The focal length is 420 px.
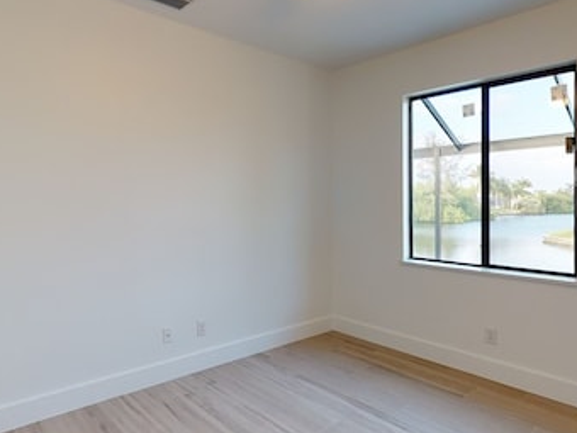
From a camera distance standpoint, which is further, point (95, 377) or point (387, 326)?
point (387, 326)

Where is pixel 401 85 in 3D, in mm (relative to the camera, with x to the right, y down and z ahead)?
(999, -1186, 3837)

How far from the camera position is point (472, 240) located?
3667 millimetres

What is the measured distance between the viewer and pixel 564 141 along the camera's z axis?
124 inches

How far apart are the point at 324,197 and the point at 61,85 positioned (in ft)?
8.70

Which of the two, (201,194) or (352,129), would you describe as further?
(352,129)

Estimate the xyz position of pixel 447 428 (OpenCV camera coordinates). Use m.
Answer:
(0.93, 1.26, 2.66)

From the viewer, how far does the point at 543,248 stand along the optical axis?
10.7 feet

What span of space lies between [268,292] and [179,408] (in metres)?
1.37

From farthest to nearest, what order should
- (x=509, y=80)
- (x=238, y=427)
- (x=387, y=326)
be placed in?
(x=387, y=326) > (x=509, y=80) > (x=238, y=427)

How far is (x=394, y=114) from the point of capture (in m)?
3.91

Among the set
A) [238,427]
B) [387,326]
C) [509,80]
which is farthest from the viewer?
[387,326]

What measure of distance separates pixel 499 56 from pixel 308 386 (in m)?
2.83

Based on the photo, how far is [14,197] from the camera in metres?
2.42

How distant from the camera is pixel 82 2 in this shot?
103 inches

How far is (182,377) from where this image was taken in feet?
10.5

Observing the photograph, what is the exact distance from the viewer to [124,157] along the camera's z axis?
290 cm

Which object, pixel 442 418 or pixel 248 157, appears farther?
pixel 248 157

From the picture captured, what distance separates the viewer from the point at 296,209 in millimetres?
4129

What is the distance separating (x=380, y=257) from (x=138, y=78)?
264 centimetres

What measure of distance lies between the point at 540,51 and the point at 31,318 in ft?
12.6

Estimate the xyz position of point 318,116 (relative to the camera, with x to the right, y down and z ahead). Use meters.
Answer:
(0.28, -1.03, 4.30)

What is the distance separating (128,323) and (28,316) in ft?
2.15
